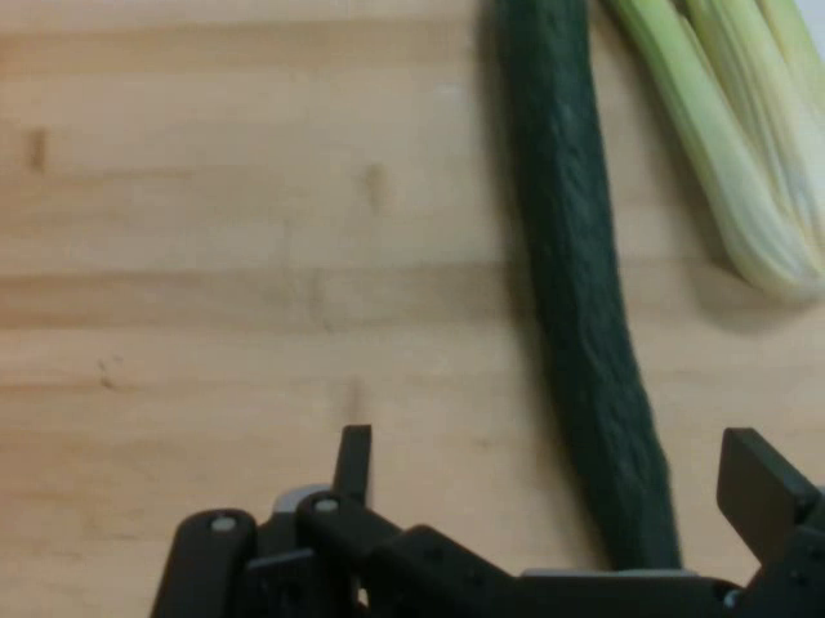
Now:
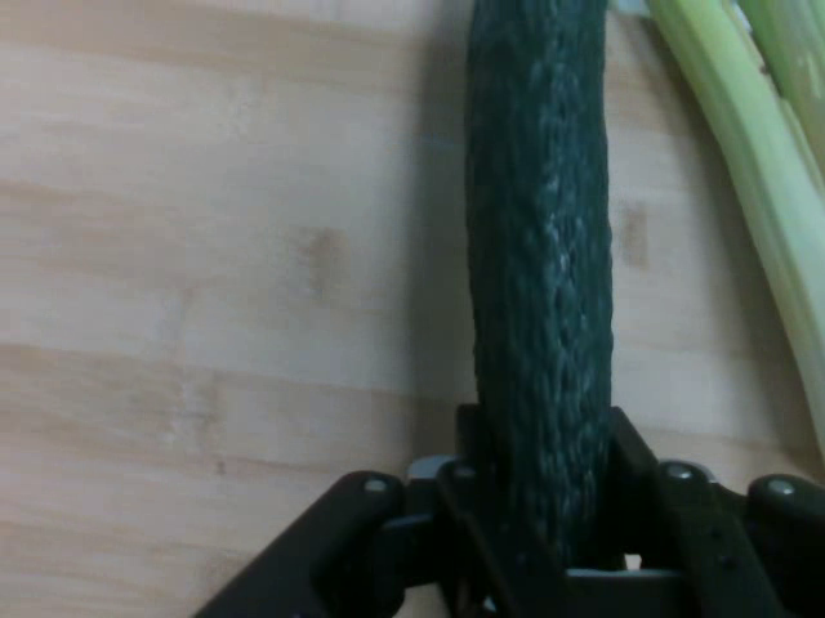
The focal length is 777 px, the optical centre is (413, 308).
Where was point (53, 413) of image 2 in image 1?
[217, 311]
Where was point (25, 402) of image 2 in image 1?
[198, 306]
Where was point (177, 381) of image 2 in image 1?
[291, 279]
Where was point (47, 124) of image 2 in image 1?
[172, 122]
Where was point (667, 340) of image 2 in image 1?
[621, 200]
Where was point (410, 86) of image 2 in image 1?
[415, 51]
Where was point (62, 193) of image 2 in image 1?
[192, 167]
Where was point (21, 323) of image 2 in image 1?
[184, 257]
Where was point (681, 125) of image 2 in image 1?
[616, 44]
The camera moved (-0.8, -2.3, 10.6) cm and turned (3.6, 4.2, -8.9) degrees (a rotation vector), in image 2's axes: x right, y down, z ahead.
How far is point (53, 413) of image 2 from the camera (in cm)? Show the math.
In image 1: (217, 311)
Lens distortion: small
With the camera's turn undone = (217, 311) rotated by (-3.6, -4.2, 8.9) degrees = (153, 325)
Shift in x = 153 - 53 = 100 px
Pixels from centre = 153 - 413 = -260 px
Depth = (focal length * move right - pixels from centre * move ahead) / shift = (777 * (-0.8) - (-260) * 10.6) / 100 = (-621.6 - (-2756)) / 100 = 2134.4 / 100 = 21.3 cm
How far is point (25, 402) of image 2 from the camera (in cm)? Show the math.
In image 1: (198, 306)
Lens distortion: small
With the camera's turn undone = (198, 306) rotated by (-3.6, -4.2, 8.9) degrees = (135, 317)
Shift in x = 135 - 25 = 110 px
Pixels from centre = 135 - 413 = -278 px
Depth = (focal length * move right - pixels from centre * move ahead) / shift = (777 * (-0.8) - (-278) * 10.6) / 110 = (-621.6 - (-2946.8)) / 110 = 2325.2 / 110 = 21.1 cm
